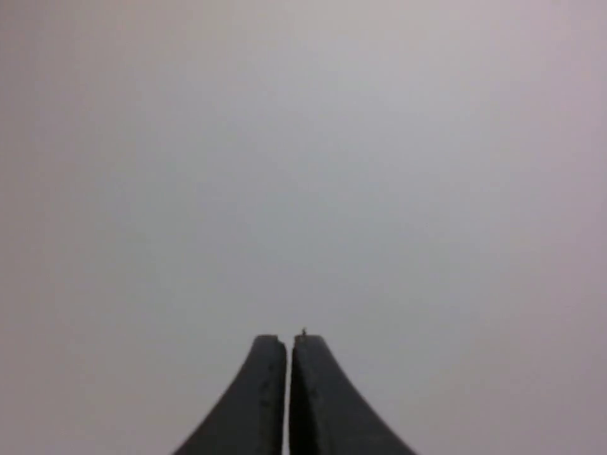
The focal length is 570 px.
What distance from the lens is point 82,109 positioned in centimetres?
52.3

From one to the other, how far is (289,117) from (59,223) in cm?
23.0

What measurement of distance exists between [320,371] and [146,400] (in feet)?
1.386

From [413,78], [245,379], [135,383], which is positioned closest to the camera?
[245,379]

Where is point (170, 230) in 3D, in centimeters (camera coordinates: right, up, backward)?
(-12.0, -0.3, -50.9)

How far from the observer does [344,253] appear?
51.7 centimetres

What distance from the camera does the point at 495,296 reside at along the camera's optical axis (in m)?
0.522

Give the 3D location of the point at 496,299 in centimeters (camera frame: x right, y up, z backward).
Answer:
(17.3, -6.5, -52.1)

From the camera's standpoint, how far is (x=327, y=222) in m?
0.521

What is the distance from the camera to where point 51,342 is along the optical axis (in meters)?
0.486

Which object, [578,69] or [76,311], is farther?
[578,69]

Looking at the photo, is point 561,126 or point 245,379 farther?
point 561,126

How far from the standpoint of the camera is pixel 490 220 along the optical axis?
532mm

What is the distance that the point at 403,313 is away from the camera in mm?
512

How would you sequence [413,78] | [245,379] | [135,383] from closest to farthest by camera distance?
[245,379]
[135,383]
[413,78]

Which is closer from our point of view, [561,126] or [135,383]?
[135,383]

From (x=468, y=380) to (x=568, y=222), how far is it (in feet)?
0.566

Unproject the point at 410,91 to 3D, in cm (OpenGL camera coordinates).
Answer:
(10.1, 12.8, -54.8)

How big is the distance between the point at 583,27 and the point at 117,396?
21.71 inches

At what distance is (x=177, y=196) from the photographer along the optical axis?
51.5cm

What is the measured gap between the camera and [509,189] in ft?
1.766

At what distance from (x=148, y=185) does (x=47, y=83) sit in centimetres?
13.6

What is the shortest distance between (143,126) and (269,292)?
7.58 inches
